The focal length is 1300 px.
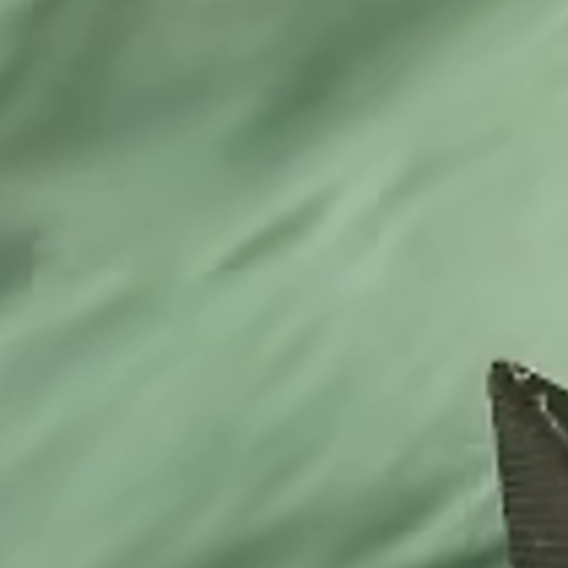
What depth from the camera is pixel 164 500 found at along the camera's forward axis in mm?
290

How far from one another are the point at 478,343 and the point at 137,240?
103mm

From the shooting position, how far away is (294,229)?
260mm

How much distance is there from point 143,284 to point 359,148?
5.0cm

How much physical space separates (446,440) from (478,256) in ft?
0.189

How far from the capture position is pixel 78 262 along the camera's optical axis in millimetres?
238

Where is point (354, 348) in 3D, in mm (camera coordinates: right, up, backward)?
(16, -14, -290)

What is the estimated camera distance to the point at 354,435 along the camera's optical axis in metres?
0.309

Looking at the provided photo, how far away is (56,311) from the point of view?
0.243 meters

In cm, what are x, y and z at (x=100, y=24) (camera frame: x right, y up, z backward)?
(-3.0, 4.3, -21.1)

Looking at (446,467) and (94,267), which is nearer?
(94,267)

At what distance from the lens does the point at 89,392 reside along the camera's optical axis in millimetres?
259

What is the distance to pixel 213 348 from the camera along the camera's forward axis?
0.882 ft

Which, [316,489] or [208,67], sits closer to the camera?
[208,67]

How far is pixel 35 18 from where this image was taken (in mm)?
205

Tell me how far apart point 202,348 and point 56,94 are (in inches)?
2.85

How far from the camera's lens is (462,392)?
31.9 centimetres

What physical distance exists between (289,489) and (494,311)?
0.064m

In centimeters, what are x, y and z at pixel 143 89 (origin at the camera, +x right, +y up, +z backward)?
(-2.4, 3.4, -22.2)
